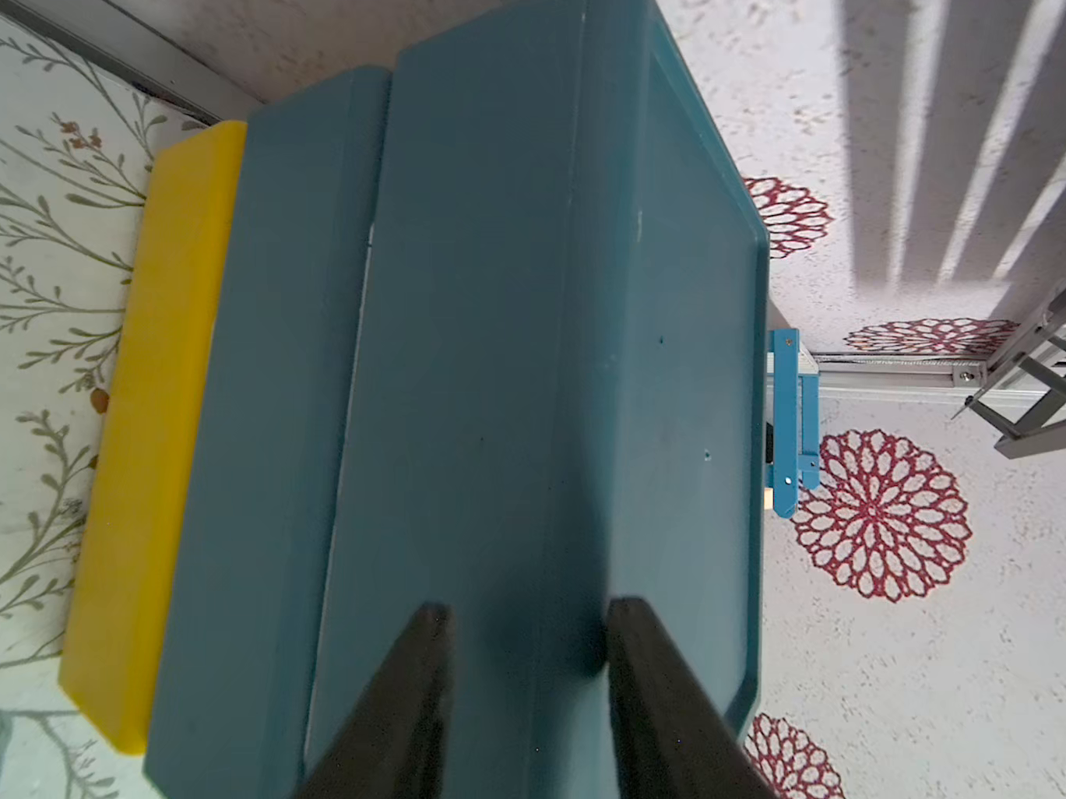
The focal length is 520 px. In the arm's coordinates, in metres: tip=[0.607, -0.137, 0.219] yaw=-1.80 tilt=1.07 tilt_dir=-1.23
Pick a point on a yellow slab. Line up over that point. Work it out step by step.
Yellow slab: pixel (157, 434)
Going straight down, the gripper lands at: (543, 626)
Gap right in the picture ~ -0.004 m
Gap up in the picture ~ 0.021 m
Picture right, in the arm's axes = (cos(yaw), sin(yaw)) = (cos(-1.80), sin(-1.80)) = (-0.227, -0.974)
Picture up, in the arm's axes = (-sin(yaw), cos(yaw)) = (0.974, -0.227)
Move = gap right * picture right + gap up * picture up = -0.004 * (-0.227, -0.974) + 0.021 * (0.974, -0.227) = (0.021, -0.001) m
Goal = tip + move = (0.607, -0.137) + (0.021, -0.001) = (0.628, -0.138) m
Distance to move = sqrt(0.021**2 + (-0.001)**2) = 0.021 m
Lined up before the move (within 0.02 m)? 0.021 >= 0.02, so no
